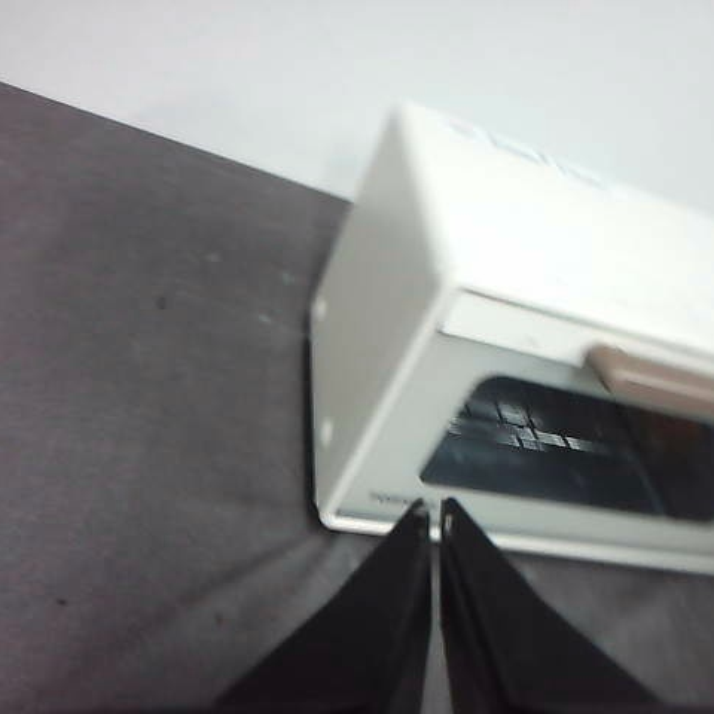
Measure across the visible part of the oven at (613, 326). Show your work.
True span ≈ 25.6 cm
Endpoints: (586, 559), (630, 190)
Span in pixels = √((630 − 586)² + (559 − 190)²) = 372 px
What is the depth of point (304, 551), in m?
0.39
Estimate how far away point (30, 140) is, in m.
0.59
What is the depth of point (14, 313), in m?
0.44
